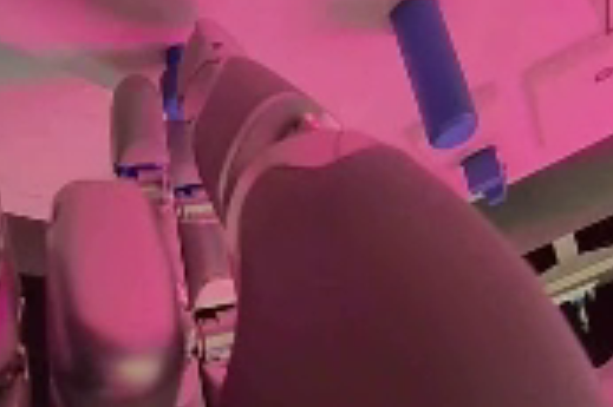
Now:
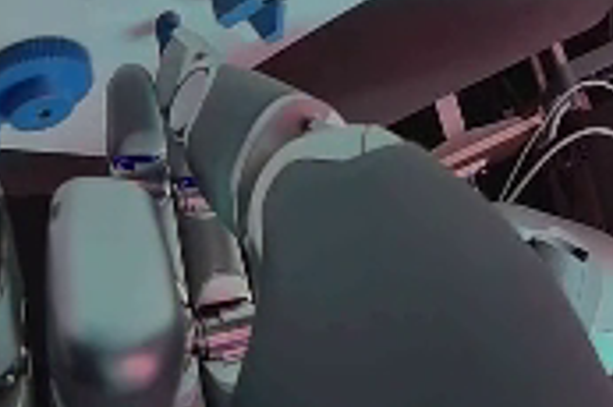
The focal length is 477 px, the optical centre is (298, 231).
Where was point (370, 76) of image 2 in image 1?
[528, 216]
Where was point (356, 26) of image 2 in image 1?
[538, 184]
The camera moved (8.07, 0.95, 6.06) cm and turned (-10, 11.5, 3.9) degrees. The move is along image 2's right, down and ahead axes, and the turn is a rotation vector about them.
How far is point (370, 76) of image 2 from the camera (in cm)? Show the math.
Match in image 1: (528, 216)
Lens distortion: too large to triangulate
Depth by eye ≈ 46.2 cm
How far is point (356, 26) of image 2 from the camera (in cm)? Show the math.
Match in image 1: (538, 184)
Lens distortion: too large to triangulate
Depth by eye ≈ 34.4 cm
